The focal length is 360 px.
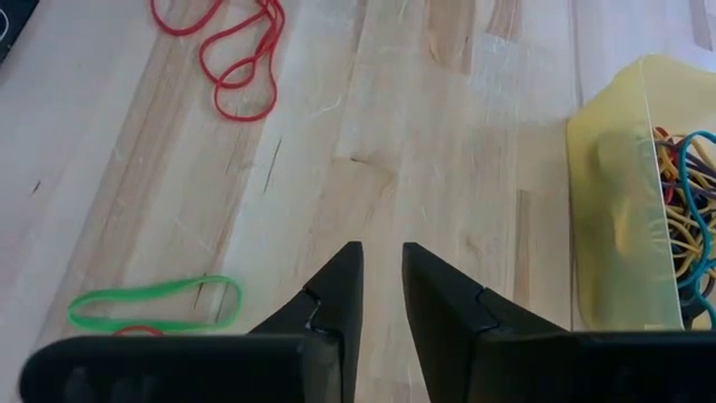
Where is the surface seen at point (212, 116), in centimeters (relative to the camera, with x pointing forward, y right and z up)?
(21.5, -8.5, 4.9)

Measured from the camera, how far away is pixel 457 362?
0.069 m

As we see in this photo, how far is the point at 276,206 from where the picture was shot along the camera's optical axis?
0.210 meters

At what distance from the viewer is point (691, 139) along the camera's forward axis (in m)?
0.235

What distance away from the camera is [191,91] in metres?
0.217

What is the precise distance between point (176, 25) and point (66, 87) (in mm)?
72

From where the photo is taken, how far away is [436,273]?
0.084 meters

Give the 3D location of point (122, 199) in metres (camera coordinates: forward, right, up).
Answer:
(0.190, -0.123, 0.000)

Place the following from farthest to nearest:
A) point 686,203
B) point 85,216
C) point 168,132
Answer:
1. point 686,203
2. point 168,132
3. point 85,216

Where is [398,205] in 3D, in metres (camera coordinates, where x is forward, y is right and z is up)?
(0.230, 0.027, -0.004)

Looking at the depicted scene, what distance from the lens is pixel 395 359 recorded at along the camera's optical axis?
0.203m

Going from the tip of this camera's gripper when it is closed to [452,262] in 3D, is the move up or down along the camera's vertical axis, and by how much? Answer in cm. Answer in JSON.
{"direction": "down", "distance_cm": 2.1}

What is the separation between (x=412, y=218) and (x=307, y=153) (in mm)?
77

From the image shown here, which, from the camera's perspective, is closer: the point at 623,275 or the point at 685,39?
the point at 623,275

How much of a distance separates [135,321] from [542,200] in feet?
0.853

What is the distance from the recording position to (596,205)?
241mm

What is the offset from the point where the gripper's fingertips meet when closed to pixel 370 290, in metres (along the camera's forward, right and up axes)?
(0.101, -0.002, -0.034)

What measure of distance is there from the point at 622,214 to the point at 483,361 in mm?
213

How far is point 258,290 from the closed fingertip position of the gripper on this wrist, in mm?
110

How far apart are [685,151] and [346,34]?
233mm

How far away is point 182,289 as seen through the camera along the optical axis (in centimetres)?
18.6

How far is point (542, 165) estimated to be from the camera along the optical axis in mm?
268

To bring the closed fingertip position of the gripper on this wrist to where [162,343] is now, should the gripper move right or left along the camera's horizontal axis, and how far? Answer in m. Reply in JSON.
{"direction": "left", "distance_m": 0.029}

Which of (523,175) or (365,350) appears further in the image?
(523,175)

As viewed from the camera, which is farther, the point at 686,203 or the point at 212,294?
the point at 686,203

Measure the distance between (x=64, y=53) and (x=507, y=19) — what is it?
12.40 inches

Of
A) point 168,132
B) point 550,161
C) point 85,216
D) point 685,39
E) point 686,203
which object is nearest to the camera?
point 85,216
